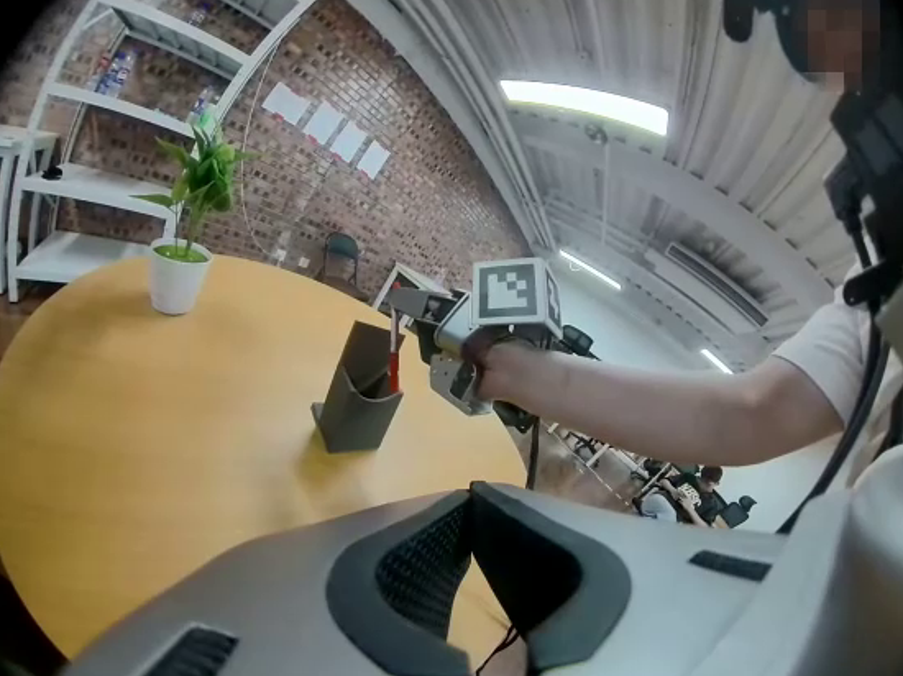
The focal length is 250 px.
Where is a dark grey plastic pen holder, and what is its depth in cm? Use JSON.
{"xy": [352, 422], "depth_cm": 29.3}
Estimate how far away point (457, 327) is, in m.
0.227
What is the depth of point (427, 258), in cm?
299.8
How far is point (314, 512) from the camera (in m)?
0.213
